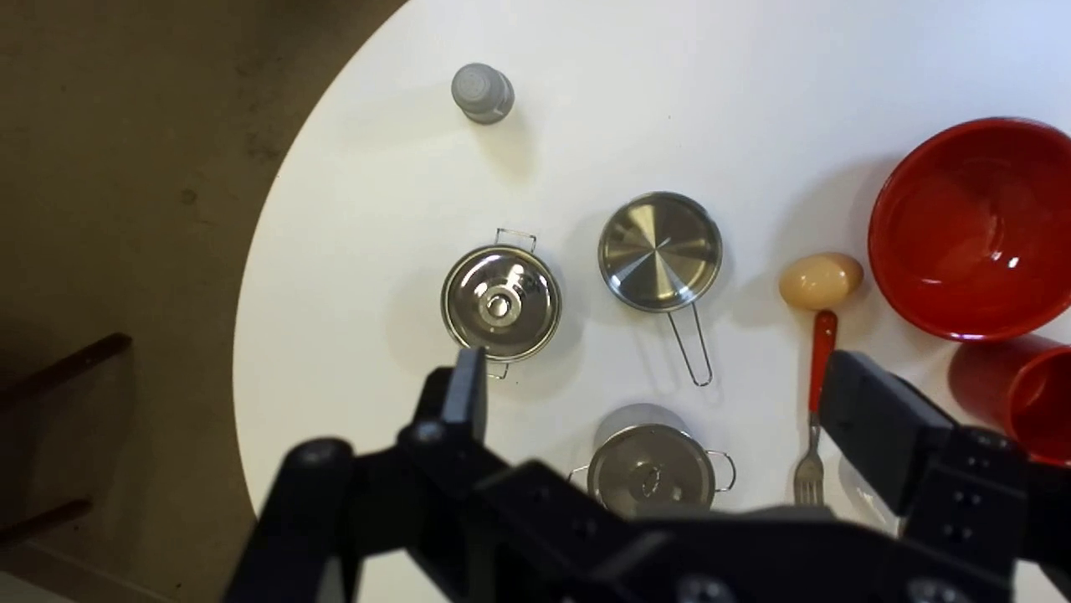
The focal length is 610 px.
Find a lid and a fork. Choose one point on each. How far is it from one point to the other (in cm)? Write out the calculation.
Lid: pixel (499, 287), depth: about 51.1 cm
Fork: pixel (808, 478), depth: about 53.4 cm
Difference in the image plane: about 31.4 cm
Depth difference = 53.4 - 51.1 = 2.3 cm
Total distance = sqrt(difference in the image plane^2 + depth difference^2) = sqrt(31.4^2 + 2.3^2) = 31.5 cm
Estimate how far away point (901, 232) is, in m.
0.492
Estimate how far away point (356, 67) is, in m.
0.539
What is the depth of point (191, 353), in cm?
152.7
